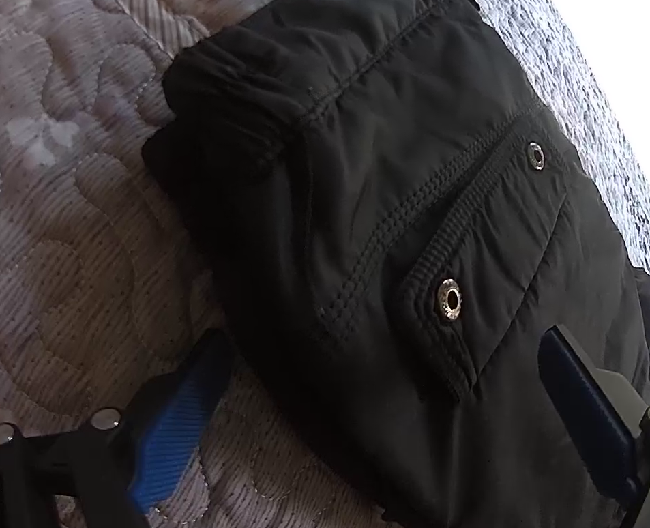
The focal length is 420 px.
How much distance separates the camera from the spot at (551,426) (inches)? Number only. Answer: 5.3
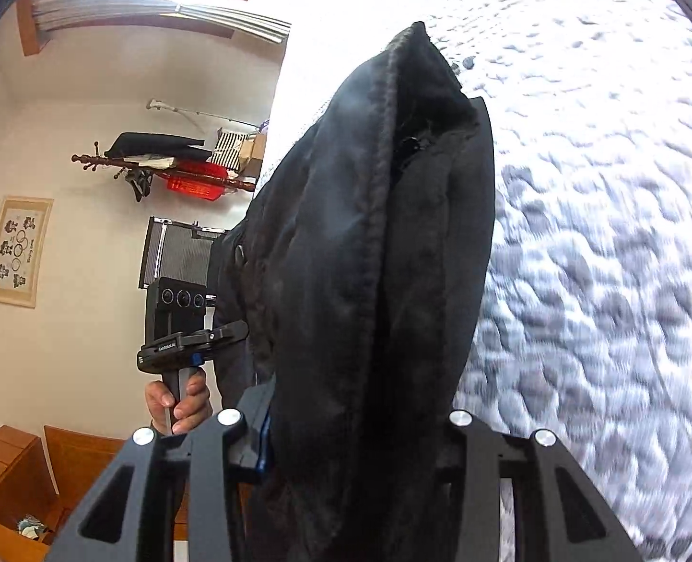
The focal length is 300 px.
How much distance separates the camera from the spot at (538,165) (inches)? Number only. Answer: 6.0
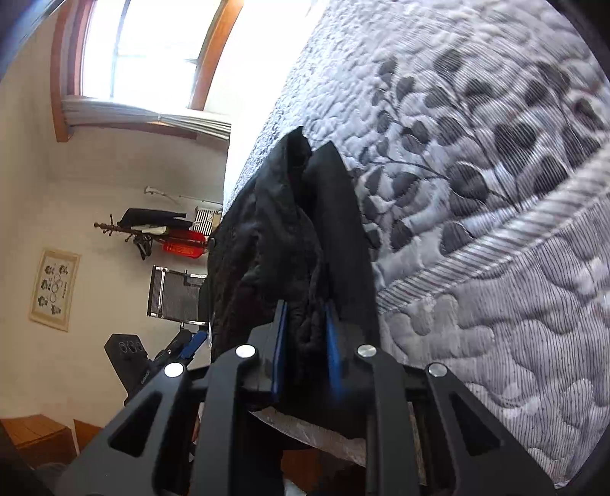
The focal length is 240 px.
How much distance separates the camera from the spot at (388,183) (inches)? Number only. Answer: 5.2
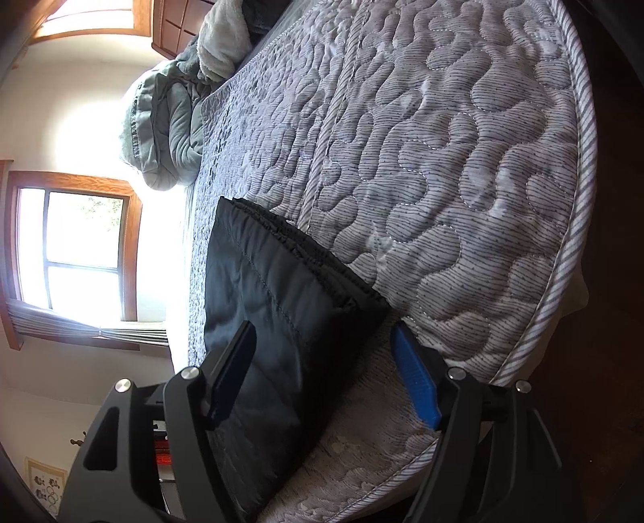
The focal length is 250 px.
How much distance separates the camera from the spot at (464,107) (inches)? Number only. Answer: 3.3
